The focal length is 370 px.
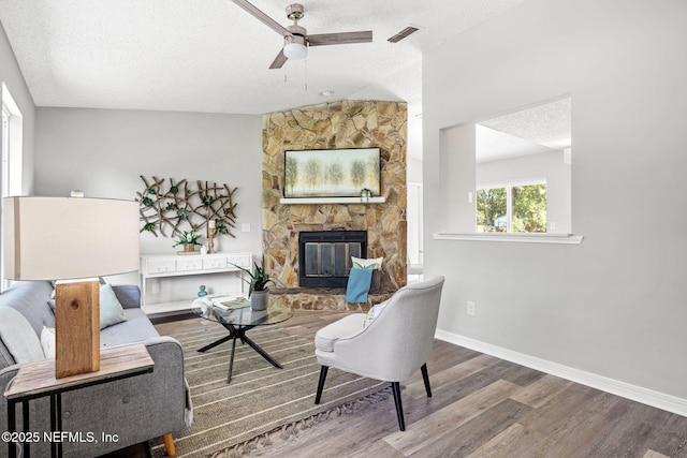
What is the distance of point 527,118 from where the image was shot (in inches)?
190

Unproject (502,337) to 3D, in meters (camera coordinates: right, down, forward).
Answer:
(1.30, 0.89, 3.03)

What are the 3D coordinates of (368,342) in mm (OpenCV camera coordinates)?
(138, 621, 2021)

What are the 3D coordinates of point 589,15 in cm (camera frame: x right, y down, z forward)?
(167, -145, 251)

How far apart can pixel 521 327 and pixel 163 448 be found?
8.32 ft

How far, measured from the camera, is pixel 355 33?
2479 millimetres

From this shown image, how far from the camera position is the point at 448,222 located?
361 cm

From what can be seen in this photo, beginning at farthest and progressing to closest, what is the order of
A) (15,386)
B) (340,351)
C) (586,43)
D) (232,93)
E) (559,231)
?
(559,231)
(232,93)
(586,43)
(340,351)
(15,386)

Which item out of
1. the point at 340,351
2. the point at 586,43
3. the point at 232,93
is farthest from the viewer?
the point at 232,93

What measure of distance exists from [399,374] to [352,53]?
2.94 metres

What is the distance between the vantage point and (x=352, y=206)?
513 centimetres

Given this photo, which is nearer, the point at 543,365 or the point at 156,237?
the point at 543,365

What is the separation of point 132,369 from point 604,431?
2.31 m

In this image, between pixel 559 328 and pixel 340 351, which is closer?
pixel 340 351

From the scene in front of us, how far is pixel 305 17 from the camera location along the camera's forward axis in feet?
9.66

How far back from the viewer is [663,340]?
2.20 meters

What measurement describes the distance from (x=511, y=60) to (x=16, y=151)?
190 inches

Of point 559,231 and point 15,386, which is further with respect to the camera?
point 559,231

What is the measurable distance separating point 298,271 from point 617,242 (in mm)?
3736

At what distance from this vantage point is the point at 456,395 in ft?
7.79

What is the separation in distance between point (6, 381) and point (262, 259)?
405 cm

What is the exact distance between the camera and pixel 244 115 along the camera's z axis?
5.45m

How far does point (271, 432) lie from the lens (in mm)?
1983
